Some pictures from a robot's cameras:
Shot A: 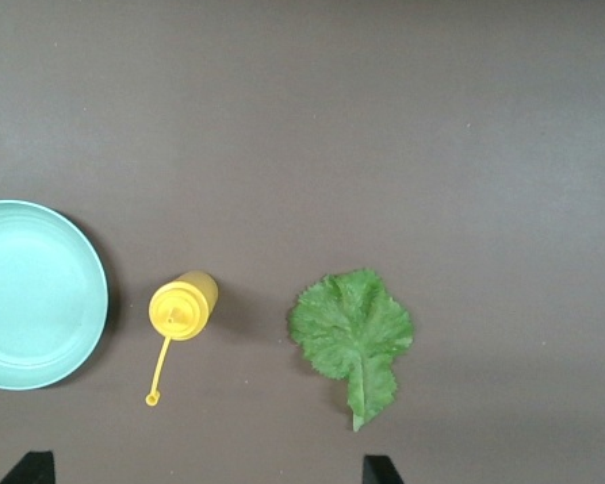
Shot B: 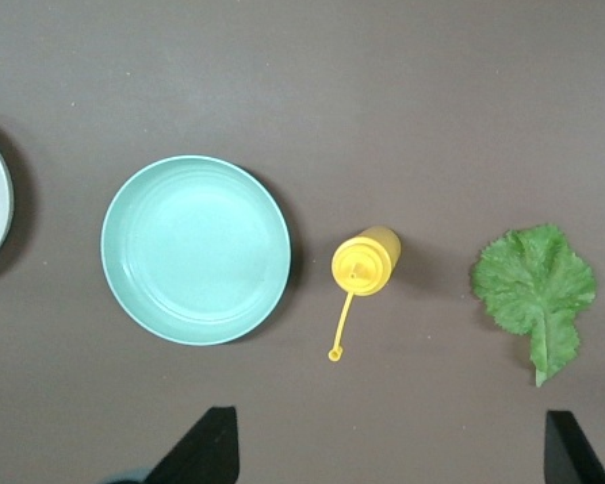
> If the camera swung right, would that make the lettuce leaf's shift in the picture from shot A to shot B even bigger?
no
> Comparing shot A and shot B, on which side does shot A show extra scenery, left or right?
right
